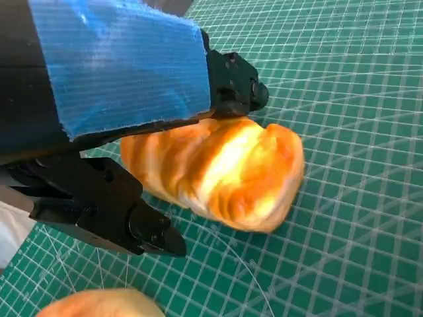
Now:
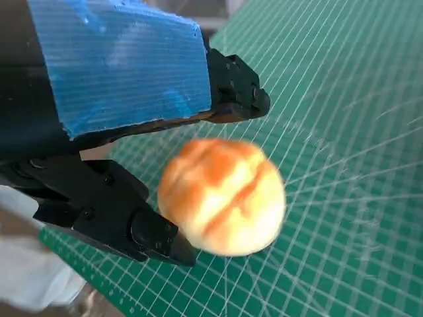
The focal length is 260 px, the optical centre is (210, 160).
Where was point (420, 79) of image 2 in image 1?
[375, 146]
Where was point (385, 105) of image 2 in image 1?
[329, 195]
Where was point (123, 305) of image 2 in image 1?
out of view
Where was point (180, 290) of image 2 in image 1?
out of view
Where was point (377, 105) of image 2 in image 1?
[318, 194]
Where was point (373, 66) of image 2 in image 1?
[314, 125]
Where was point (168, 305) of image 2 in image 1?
out of view
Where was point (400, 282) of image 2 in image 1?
out of view
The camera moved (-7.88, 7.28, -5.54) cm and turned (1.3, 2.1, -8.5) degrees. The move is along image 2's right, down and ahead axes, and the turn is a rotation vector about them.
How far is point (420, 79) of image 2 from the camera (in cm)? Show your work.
Match in image 1: (375, 146)
Lens distortion: small
Corrected for the turn = (375, 146) rotated by (-1.3, -2.1, 8.5) degrees = (362, 175)
Disparity in y = 175 - 79 = 96 px
Pixels from centre = 175 - 160 = 15 px
Depth = (focal length · move down - pixels from centre · move ahead) / disparity = (260 · 7.28 - 15 · (-5.54)) / 96 = (1892.8 - (-83.1)) / 96 = 1975.9 / 96 = 20.6 cm
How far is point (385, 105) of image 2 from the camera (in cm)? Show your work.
Match in image 1: (329, 195)
Lens distortion: small
Corrected for the turn = (329, 195) rotated by (-1.3, -2.1, 8.5) degrees = (311, 217)
Disparity in y = 217 - 105 = 112 px
Pixels from centre = 217 - 160 = 57 px
Depth = (focal length · move down - pixels from centre · move ahead) / disparity = (260 · 7.28 - 57 · (-5.54)) / 112 = (1892.8 - (-315.78)) / 112 = 2208.58 / 112 = 19.7 cm
